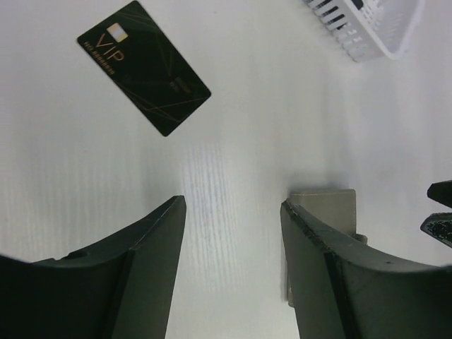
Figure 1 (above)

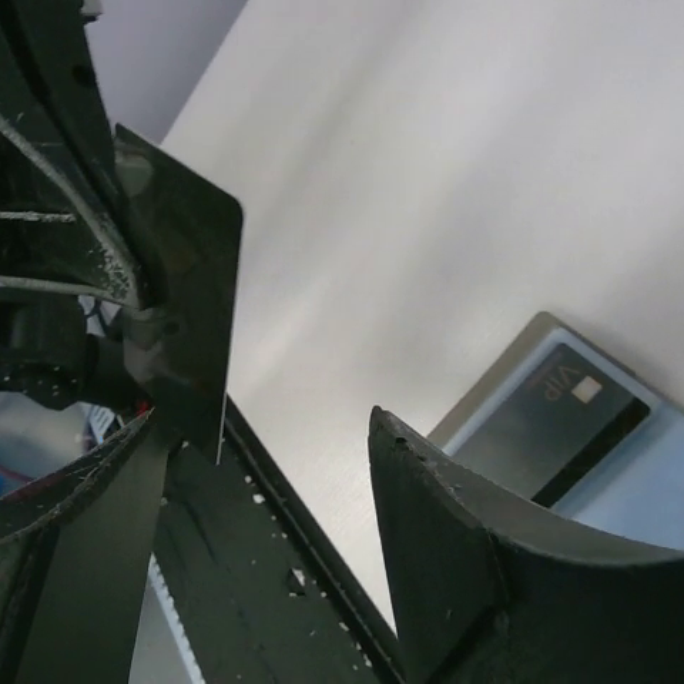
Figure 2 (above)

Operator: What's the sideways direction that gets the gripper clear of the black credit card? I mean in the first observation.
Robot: right
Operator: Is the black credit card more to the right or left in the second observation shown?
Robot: right
